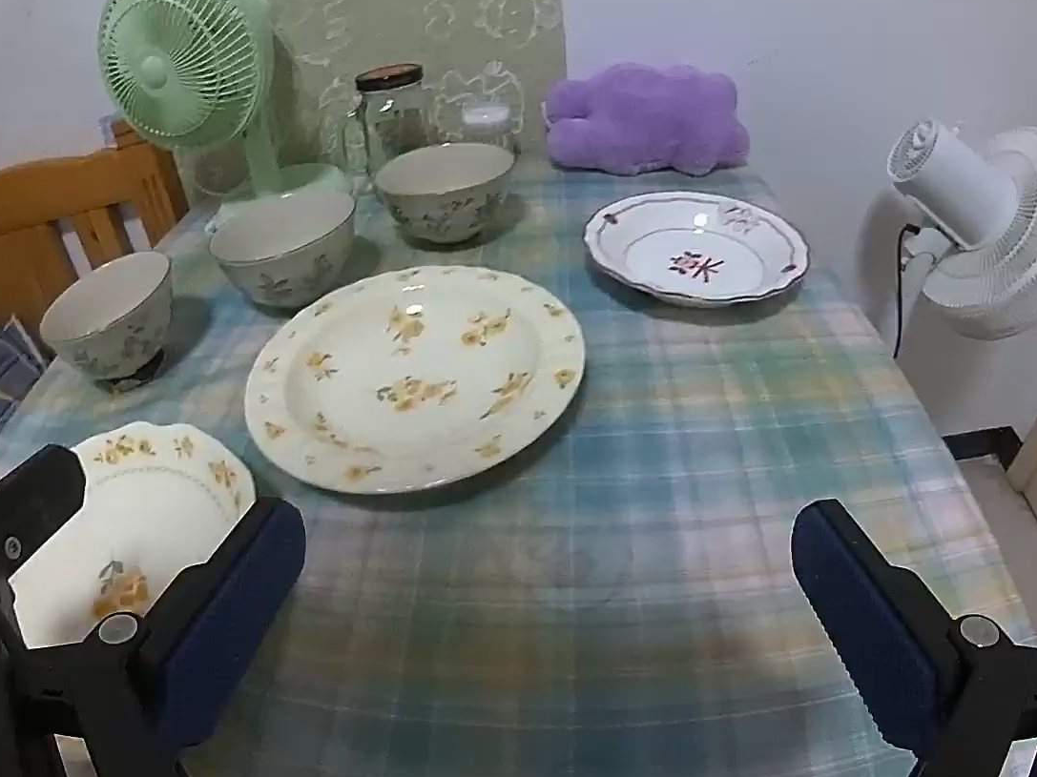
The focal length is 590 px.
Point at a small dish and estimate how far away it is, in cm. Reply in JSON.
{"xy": [686, 248], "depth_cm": 48.2}
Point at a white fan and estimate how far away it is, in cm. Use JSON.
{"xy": [1005, 248], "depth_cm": 52.1}
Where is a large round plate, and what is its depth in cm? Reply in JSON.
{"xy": [416, 377], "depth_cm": 36.8}
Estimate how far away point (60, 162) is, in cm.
64.7
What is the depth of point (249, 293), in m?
0.41
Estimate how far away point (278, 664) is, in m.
0.22
